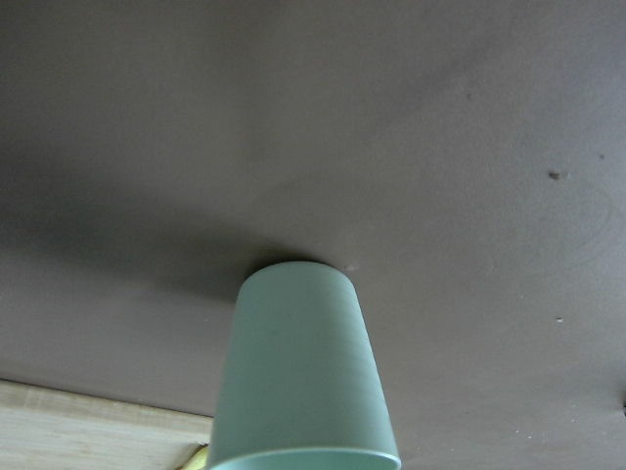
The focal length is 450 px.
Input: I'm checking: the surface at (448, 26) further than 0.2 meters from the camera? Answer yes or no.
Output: No
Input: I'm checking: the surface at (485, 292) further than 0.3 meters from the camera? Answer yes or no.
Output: No
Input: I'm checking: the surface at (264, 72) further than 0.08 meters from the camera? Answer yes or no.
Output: Yes
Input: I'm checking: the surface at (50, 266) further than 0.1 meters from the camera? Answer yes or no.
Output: Yes
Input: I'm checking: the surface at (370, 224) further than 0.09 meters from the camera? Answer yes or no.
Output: Yes
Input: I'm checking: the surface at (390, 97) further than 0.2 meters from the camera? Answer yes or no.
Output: No
